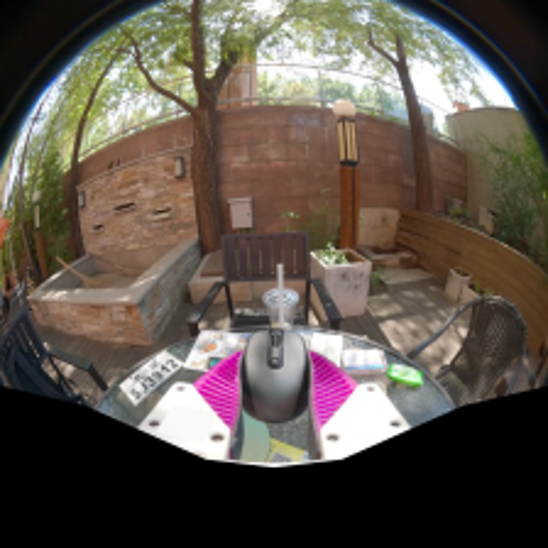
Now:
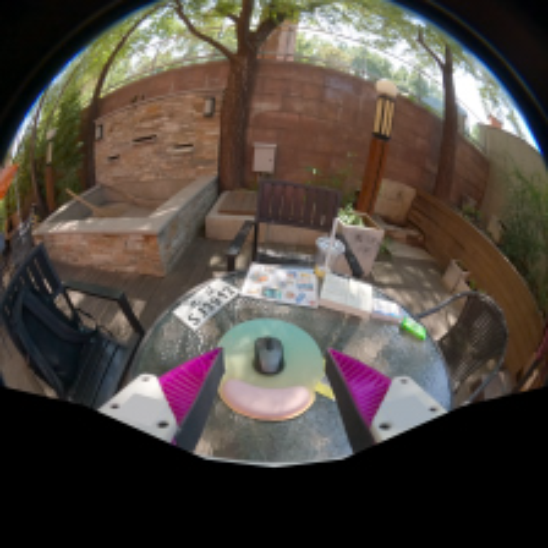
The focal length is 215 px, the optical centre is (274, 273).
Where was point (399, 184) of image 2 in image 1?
[381, 209]
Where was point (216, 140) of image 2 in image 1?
[192, 202]
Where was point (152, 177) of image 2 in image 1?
[137, 245]
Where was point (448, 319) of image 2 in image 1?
[459, 332]
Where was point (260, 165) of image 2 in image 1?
[239, 221]
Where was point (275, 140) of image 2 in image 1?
[249, 193]
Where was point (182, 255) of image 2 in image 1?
[169, 323]
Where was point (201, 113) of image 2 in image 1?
[173, 176]
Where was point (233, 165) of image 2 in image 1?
[212, 225]
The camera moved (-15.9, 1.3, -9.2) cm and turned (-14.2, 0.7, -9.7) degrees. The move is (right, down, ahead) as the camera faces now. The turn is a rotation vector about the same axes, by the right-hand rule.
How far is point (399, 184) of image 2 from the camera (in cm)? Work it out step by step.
In image 1: (381, 209)
Lens distortion: too large to triangulate
Estimated depth: about 289.8 cm
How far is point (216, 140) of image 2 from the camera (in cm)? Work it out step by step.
In image 1: (192, 202)
Lens distortion: too large to triangulate
Estimated depth: about 255.5 cm
